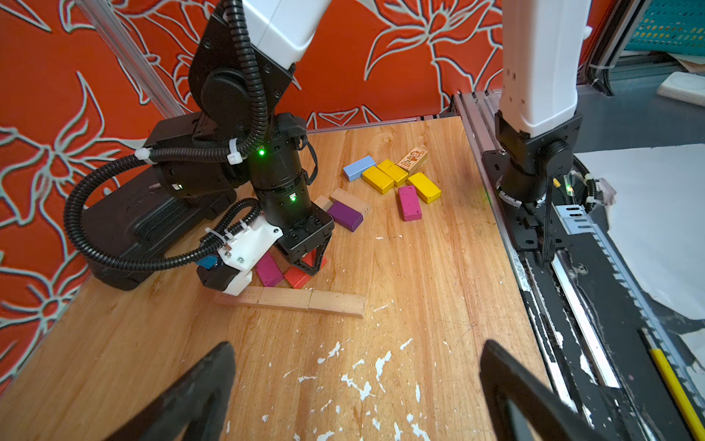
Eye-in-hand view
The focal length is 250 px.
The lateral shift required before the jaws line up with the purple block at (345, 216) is 0.7 inches to the left.
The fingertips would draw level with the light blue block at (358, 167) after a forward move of 16.1 inches.
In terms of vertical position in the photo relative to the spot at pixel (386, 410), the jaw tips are further up.
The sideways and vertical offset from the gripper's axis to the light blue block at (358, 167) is 0.1 inches to the right and 2.3 inches down.
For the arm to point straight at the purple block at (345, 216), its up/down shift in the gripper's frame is 4.2 inches down.
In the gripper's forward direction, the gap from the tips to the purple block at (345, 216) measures 12.2 inches.
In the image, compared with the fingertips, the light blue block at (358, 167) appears higher.
